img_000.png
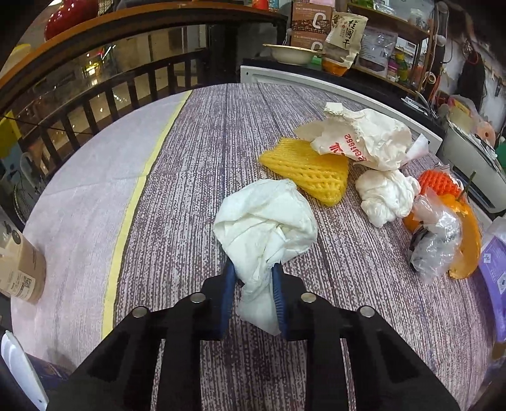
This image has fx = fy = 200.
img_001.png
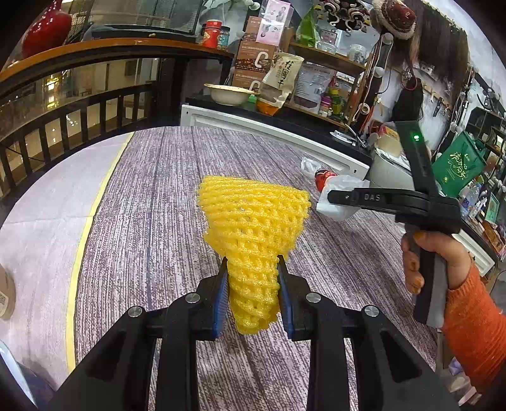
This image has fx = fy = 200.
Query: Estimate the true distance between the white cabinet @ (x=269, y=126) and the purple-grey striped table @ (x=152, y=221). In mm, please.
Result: 564
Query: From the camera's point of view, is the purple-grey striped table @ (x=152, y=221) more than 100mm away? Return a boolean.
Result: True
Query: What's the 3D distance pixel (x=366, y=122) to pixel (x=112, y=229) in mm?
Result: 1040
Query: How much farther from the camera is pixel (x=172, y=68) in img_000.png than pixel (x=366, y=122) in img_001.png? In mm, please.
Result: 130
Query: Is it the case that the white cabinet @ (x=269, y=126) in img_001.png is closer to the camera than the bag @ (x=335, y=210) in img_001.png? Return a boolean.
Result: False
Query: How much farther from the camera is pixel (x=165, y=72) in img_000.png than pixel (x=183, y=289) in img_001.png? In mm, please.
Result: 726
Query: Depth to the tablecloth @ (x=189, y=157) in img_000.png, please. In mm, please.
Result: 211
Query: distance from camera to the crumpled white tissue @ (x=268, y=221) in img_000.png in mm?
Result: 121
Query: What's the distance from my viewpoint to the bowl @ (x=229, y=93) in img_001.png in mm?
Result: 628
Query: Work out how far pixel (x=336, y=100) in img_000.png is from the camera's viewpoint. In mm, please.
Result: 375
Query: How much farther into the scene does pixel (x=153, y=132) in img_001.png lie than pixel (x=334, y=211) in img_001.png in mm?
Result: 177
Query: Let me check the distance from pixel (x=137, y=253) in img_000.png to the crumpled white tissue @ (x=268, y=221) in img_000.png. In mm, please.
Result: 109
